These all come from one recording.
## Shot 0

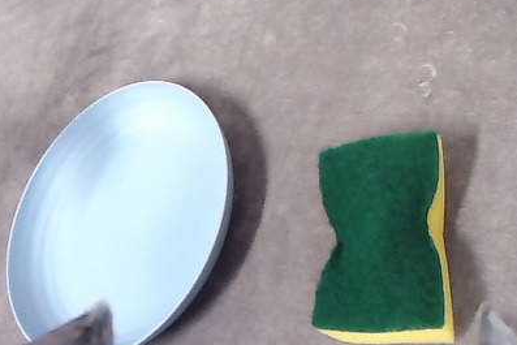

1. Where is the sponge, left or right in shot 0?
right
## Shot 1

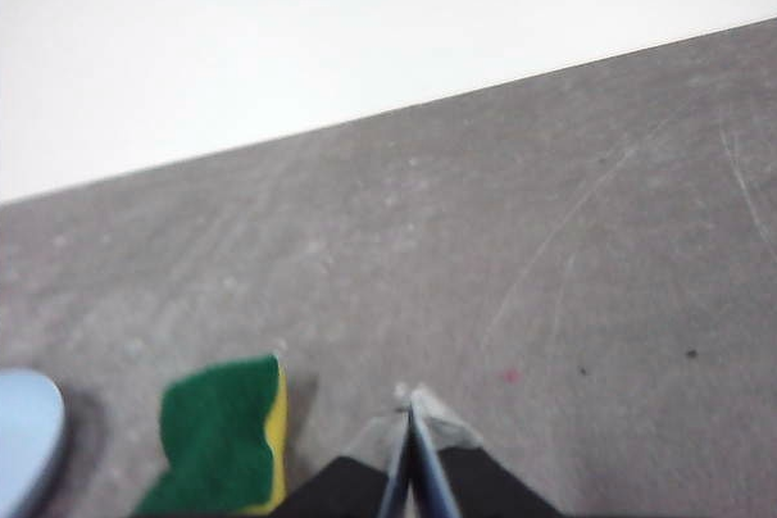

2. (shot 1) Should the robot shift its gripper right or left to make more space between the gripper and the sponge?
right
